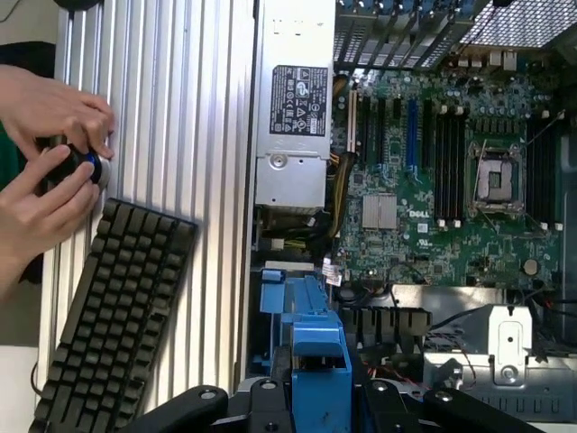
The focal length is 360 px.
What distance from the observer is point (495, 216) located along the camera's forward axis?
47.0 centimetres

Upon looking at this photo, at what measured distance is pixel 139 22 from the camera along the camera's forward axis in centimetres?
49.3

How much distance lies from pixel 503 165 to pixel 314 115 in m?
0.304

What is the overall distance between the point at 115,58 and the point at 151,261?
0.290 metres

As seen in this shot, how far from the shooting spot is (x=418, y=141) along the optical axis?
47.3 centimetres

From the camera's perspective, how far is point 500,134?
18.67 inches

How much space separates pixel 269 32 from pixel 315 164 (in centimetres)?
13.0

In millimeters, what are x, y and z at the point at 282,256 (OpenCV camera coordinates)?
(-5, 37, 364)

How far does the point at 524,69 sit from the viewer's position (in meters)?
0.477

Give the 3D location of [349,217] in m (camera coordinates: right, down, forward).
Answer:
(0.081, -0.004, 0.467)

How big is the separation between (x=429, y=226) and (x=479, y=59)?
230 millimetres

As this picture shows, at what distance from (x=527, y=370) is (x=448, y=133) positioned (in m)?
0.298

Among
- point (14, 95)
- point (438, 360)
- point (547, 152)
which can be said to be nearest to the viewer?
point (438, 360)

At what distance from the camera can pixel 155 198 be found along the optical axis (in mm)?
483

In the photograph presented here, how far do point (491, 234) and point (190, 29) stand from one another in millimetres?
499

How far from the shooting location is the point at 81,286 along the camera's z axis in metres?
0.443

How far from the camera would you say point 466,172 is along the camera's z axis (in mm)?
471

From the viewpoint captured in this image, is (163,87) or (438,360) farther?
(163,87)

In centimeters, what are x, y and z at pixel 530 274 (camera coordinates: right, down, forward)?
(32.4, 7.2, 46.9)

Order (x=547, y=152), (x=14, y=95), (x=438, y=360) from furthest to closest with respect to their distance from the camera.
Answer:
1. (x=547, y=152)
2. (x=14, y=95)
3. (x=438, y=360)

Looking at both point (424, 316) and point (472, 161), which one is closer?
point (424, 316)

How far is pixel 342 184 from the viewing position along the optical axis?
0.387 metres

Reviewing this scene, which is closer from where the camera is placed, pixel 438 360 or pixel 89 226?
pixel 438 360
